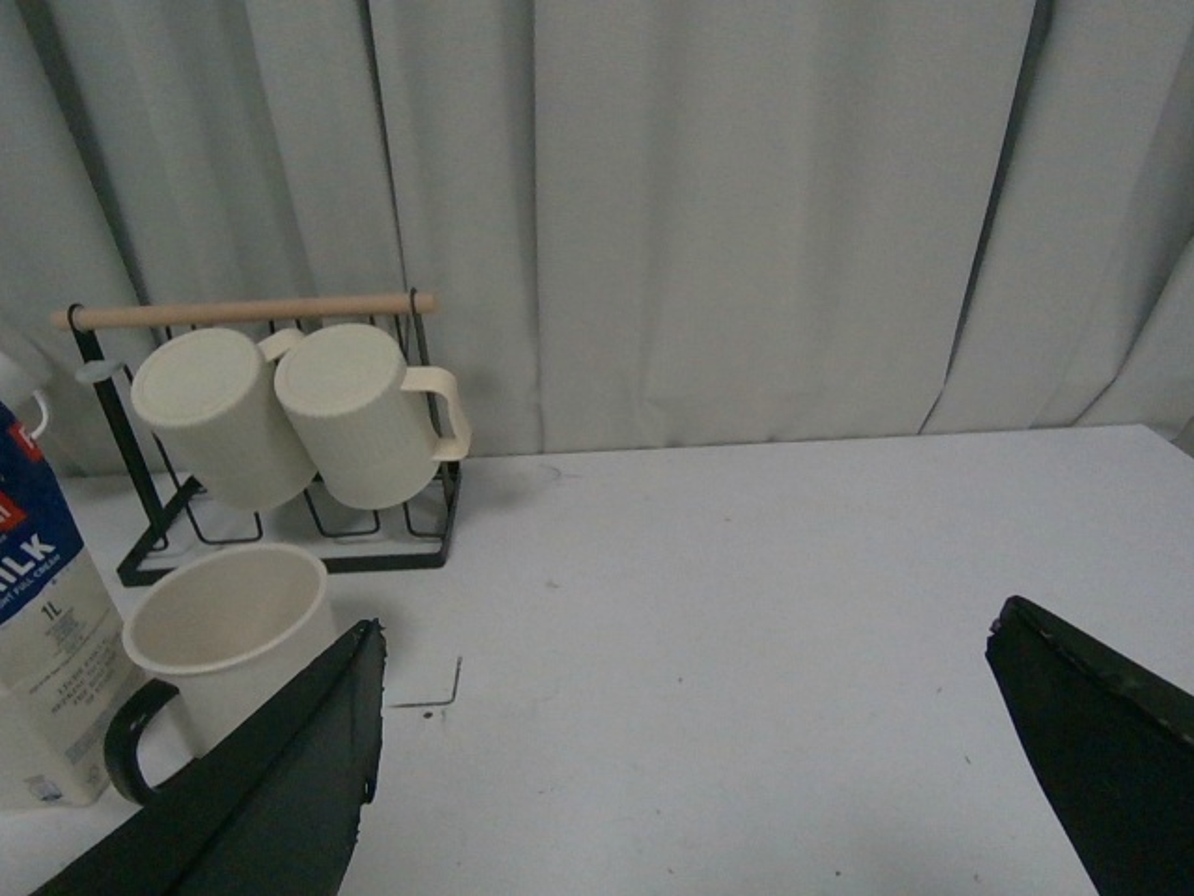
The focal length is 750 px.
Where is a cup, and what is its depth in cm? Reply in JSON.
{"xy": [200, 391], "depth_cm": 42.3}
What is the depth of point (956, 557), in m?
0.52
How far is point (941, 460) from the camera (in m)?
0.62
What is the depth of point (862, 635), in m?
0.45
